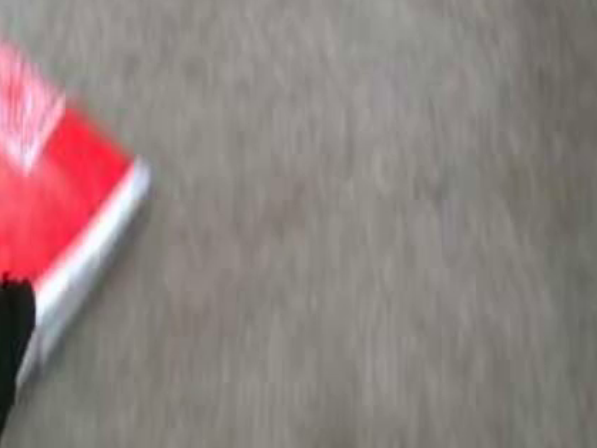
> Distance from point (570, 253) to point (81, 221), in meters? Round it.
0.18 m
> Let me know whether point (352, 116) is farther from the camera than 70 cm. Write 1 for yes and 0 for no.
0
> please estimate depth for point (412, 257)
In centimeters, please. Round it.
26 cm
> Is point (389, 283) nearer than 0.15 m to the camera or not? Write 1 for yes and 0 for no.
0
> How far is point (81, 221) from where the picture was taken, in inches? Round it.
9 in
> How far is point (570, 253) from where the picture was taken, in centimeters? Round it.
27 cm
